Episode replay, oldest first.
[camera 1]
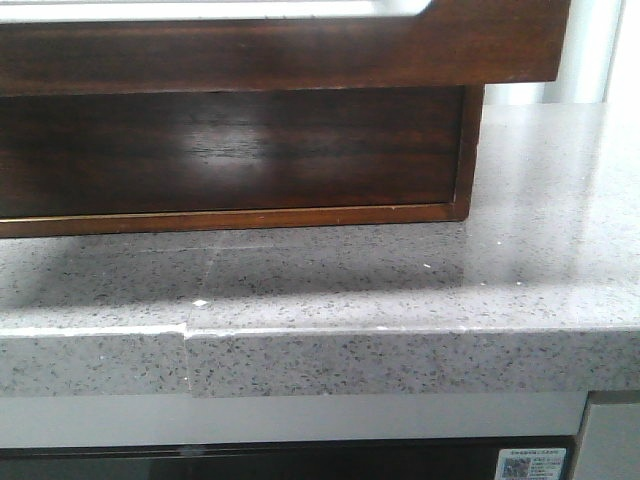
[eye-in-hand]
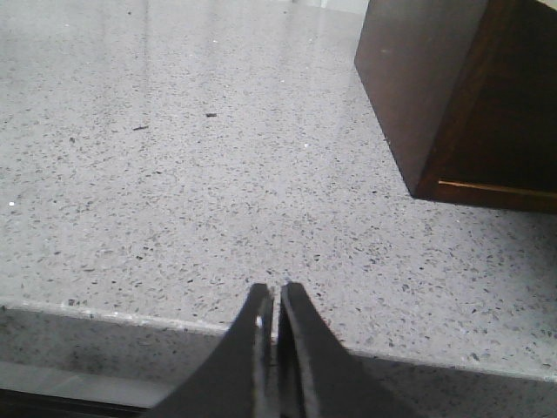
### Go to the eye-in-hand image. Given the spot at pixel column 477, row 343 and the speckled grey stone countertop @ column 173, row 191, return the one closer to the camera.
the spot at pixel column 477, row 343

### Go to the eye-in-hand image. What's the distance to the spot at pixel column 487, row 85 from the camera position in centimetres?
about 21.5 cm

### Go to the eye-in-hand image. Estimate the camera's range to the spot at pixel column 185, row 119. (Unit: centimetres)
about 30.1 cm

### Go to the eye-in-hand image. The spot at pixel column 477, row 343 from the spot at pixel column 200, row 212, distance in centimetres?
about 13.8 cm

